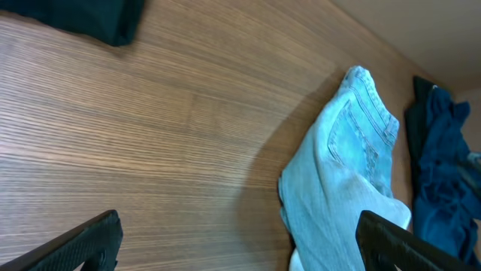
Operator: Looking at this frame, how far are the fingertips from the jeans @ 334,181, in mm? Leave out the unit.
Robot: 226
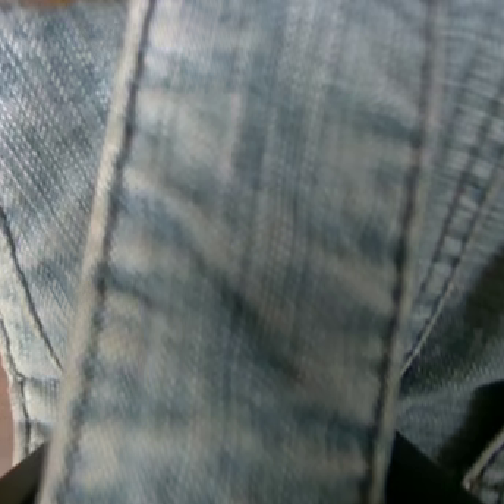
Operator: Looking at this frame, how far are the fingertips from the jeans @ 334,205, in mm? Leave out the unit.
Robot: 50
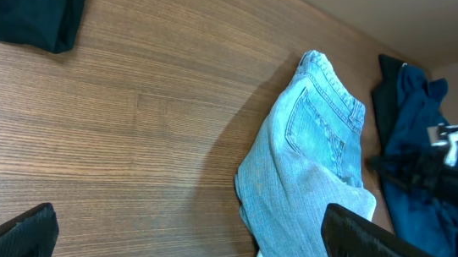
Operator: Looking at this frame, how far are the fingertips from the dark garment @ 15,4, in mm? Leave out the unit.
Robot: 242
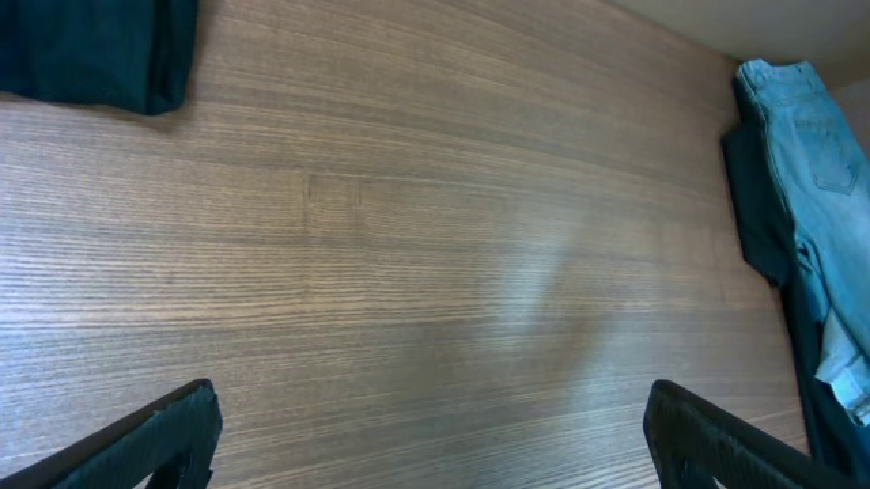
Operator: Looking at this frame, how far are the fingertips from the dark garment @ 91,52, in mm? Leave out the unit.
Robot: 248
